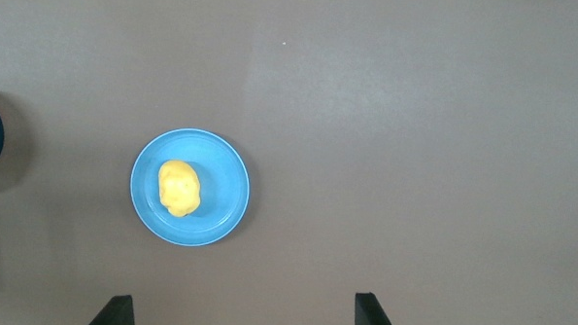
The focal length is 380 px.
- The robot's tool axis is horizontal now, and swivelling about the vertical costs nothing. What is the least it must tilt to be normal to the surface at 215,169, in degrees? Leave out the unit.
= 86
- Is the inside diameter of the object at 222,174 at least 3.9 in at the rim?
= Yes.
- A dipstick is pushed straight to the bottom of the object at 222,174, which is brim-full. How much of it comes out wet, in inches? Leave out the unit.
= 0.6
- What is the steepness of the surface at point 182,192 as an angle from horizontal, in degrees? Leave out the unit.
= 10
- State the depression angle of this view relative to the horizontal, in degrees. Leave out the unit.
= 83
